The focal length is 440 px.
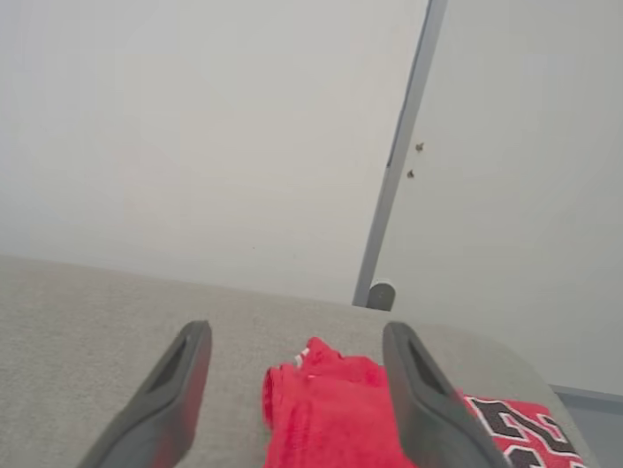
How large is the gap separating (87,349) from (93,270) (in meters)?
0.123

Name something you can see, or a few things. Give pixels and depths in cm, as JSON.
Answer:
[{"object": "garment", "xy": [338, 454], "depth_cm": 23.4}]

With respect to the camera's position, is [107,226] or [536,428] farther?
[107,226]

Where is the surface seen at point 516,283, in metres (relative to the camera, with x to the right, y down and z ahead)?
(0.358, 0.087, 0.771)

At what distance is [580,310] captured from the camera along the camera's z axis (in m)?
0.793

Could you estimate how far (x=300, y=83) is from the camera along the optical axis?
518 millimetres

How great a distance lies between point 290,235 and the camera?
60.9cm

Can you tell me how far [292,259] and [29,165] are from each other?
0.371m

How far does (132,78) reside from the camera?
20.17 inches

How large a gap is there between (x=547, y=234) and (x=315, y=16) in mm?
515

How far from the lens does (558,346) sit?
82.7 cm

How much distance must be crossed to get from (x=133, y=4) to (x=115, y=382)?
1.302ft

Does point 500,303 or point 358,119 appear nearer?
point 358,119

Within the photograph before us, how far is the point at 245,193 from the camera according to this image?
581mm

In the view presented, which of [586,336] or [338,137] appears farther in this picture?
[586,336]

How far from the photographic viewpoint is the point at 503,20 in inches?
22.64

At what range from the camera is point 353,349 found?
0.388 metres

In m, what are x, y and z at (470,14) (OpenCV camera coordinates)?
(0.200, -0.276, 0.568)
